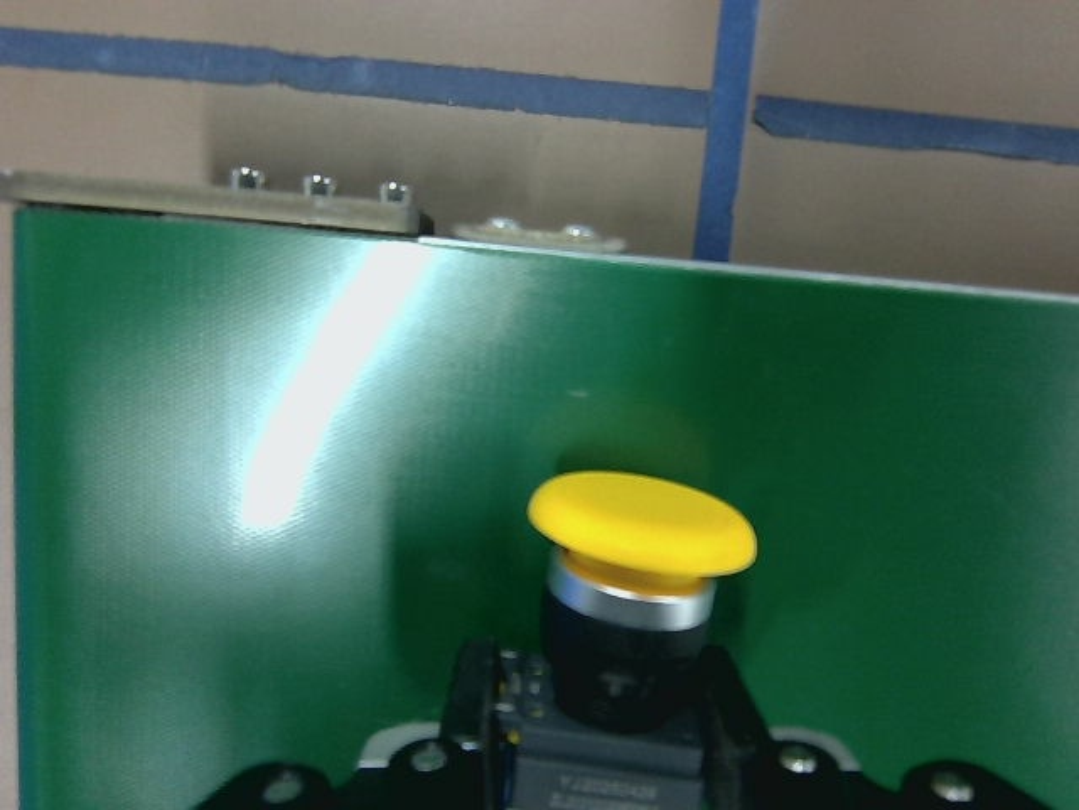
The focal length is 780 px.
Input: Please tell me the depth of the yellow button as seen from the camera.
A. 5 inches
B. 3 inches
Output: A. 5 inches
